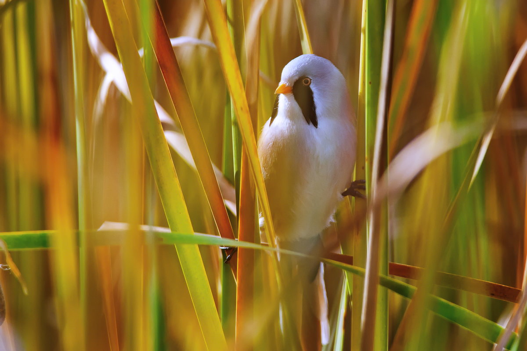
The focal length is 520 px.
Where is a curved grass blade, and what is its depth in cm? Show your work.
Pixel: (161, 113)
Opposite edges: (81, 2), (234, 213)
Size in the image = sqrt((234 - 81)^2 + (213 - 2)^2) = 261 px
Real size ≈ 11.5 cm
Distance from the camera = focal length * real size / size in the image = 520 * 11.5 / 261 = 22.9 cm
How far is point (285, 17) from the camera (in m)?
0.227
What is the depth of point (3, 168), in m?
0.241
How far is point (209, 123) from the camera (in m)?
0.234
